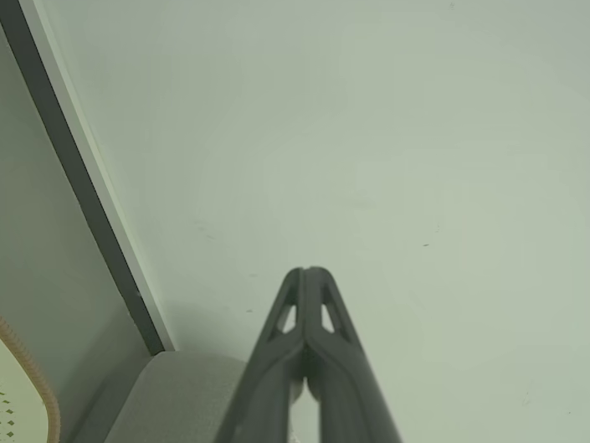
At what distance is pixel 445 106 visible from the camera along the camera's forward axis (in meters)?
0.59

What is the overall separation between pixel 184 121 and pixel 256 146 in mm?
112

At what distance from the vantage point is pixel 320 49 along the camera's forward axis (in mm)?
567

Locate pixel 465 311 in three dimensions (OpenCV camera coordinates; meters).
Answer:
(0.332, 0.174, 0.755)

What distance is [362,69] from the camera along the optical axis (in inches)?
22.64

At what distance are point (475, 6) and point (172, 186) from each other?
19.77 inches

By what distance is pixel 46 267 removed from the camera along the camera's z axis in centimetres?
63.8

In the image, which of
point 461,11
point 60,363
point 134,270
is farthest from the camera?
point 134,270

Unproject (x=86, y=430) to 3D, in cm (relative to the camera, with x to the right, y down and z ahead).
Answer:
(-35.3, 35.2, 64.5)

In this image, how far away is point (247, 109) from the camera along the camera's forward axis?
609 millimetres

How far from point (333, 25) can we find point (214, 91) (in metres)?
0.19

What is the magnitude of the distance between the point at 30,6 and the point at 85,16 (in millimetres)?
71

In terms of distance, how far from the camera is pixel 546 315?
73.9cm

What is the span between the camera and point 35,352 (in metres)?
0.59

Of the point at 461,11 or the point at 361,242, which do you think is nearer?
the point at 461,11

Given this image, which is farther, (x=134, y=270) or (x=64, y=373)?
(x=134, y=270)

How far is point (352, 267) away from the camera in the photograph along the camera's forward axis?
2.384 ft

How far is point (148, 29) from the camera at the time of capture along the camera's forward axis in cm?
56.8

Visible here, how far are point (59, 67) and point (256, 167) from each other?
1.018 feet

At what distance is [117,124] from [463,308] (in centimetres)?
68.1

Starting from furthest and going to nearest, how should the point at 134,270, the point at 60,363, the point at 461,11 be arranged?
1. the point at 134,270
2. the point at 60,363
3. the point at 461,11

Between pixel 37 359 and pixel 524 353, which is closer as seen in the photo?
pixel 37 359

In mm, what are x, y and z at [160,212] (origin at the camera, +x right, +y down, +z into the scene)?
(-228, -15, 697)
